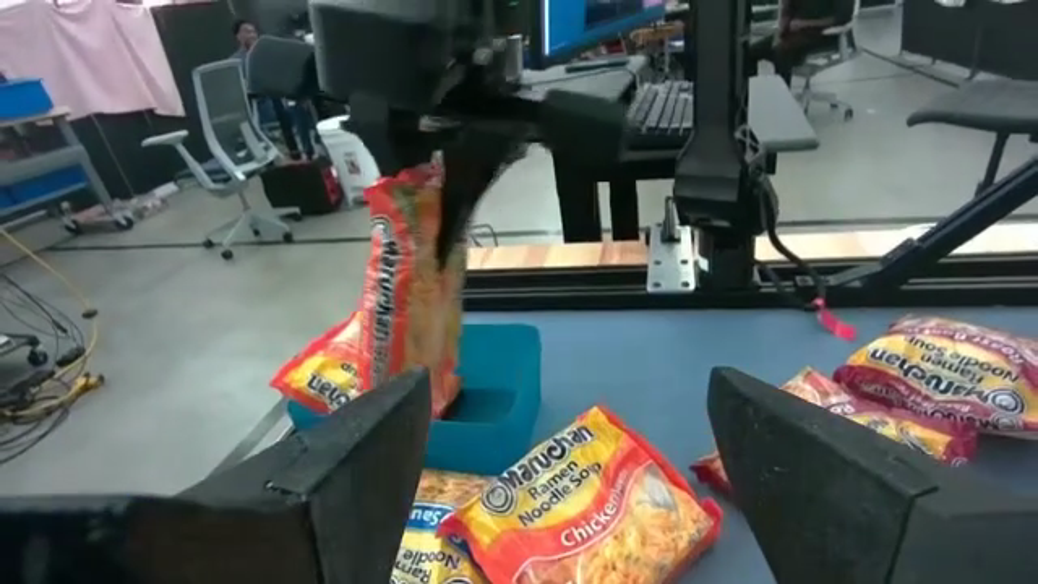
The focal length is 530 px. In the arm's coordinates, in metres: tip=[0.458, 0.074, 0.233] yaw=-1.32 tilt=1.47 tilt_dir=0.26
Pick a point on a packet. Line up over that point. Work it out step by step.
Packet: at (589, 518)
Going straight down, the gripper lands: below the picture
Gap right in the picture ≈ 0.002 m
Gap up in the picture ≈ 0.132 m
Picture right, in the arm's axes = (cos(yaw), sin(yaw)) = (cos(-1.32), sin(-1.32)) = (0.248, -0.969)
Picture up, in the arm's axes = (-sin(yaw), cos(yaw)) = (0.969, 0.248)
Move = gap right · picture right + gap up · picture up = 0.002 · (0.248, -0.969) + 0.132 · (0.969, 0.248) = (0.128, 0.031) m
Goal = tip + move = (0.458, 0.074) + (0.128, 0.031) = (0.586, 0.105) m
Length of the move = √(0.128² + 0.031²) = 0.132 m
Lined up before moving (within 0.02 m)? 0.132 ≥ 0.02, so no
